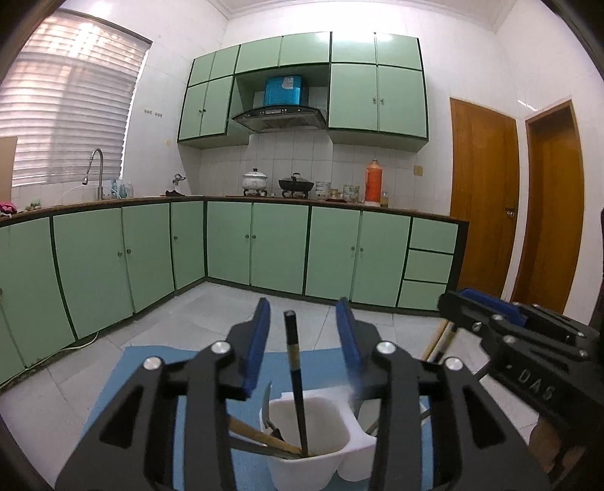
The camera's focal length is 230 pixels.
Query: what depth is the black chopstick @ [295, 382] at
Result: 0.13 metres
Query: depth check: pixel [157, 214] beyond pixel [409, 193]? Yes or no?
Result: no
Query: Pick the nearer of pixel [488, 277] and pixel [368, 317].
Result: pixel [368, 317]
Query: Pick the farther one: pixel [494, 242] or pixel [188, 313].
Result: pixel [494, 242]
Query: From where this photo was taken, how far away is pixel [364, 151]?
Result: 1.97 metres
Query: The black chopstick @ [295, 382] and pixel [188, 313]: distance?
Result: 1.56 metres
